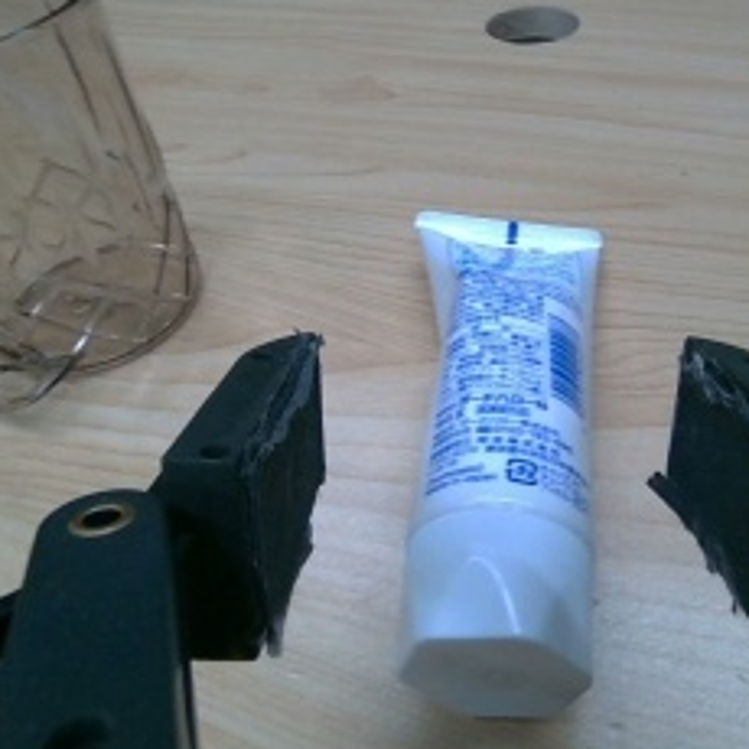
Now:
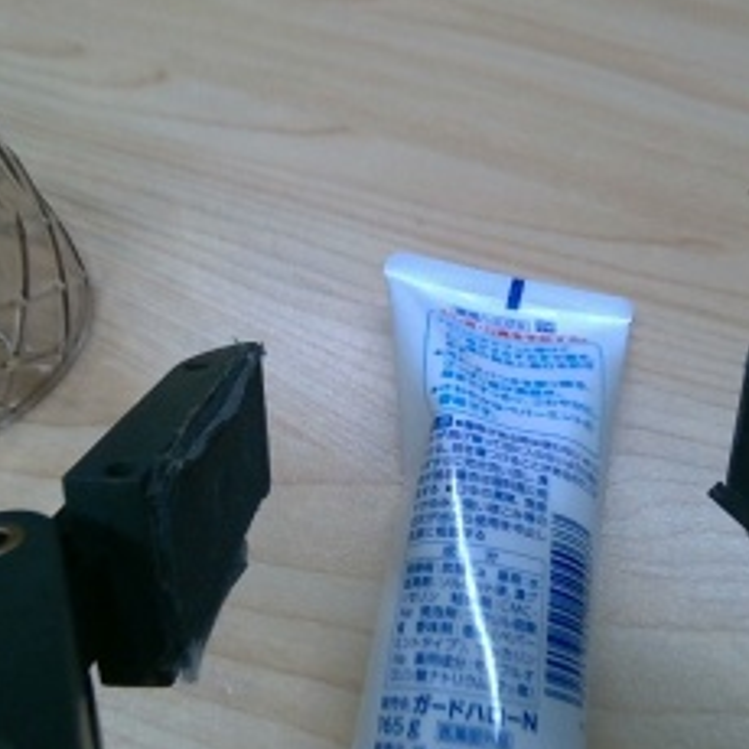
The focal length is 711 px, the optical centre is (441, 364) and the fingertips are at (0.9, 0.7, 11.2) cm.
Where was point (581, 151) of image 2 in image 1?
[554, 163]
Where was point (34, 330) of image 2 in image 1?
[163, 298]
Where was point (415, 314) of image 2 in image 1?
[439, 248]
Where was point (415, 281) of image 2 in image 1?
[438, 228]
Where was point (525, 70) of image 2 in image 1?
[507, 123]
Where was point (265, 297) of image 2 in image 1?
[327, 266]
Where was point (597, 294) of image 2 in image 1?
[574, 228]
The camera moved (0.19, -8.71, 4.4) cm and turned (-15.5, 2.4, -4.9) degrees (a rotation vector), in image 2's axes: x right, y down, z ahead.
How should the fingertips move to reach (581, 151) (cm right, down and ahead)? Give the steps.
In image 1: (554, 163)
Lens distortion: small
Corrected for the turn = (554, 163) rotated by (15.5, -2.4, 4.9) degrees = (563, -54)
Shift in y = -54 - 151 = -205 px
Pixels from centre = -54 - 364 = -418 px
Depth = (focal length · move down - pixels from centre · move ahead) / shift = (711 · (-8.71) - (-418) · 4.4) / (-205) = (-6192.81 - (-1839.2)) / (-205) = -4353.61 / (-205) = 21.2 cm
Right of the camera = (x - centre x) · depth / focal length = (581 - 441) · 21.2 / 711 = 4.2 cm
Down from the camera = (y - centre y) · depth / focal length = (151 - 364) · 21.2 / 711 = -6.4 cm
From the fingertips = (right, down, depth) - fingertips = (4.2, -6.4, 21.2) - (0.9, 0.7, 11.2) = (3.3, -7.1, 10.0) cm
Between the fingers? no
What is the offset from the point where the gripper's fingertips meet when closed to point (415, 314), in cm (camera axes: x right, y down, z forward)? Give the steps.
In image 1: (439, 248)
Lens distortion: small
Corrected for the turn = (439, 248) rotated by (15.5, -2.4, 4.9) degrees = (427, 35)
Shift in y = 35 - 314 = -279 px
Pixels from centre = 35 - 364 = -329 px
Depth = (focal length · move down - pixels from centre · move ahead) / shift = (711 · (-8.71) - (-329) · 4.4) / (-279) = (-6192.81 - (-1447.6)) / (-279) = -4745.21 / (-279) = 17.0 cm
Right of the camera = (x - centre x) · depth / focal length = (415 - 441) · 17.0 / 711 = -0.6 cm
Down from the camera = (y - centre y) · depth / focal length = (314 - 364) · 17.0 / 711 = -1.2 cm
From the fingertips = (right, down, depth) - fingertips = (-0.6, -1.2, 17.0) - (0.9, 0.7, 11.2) = (-1.5, -1.9, 5.8) cm
Between the fingers? no
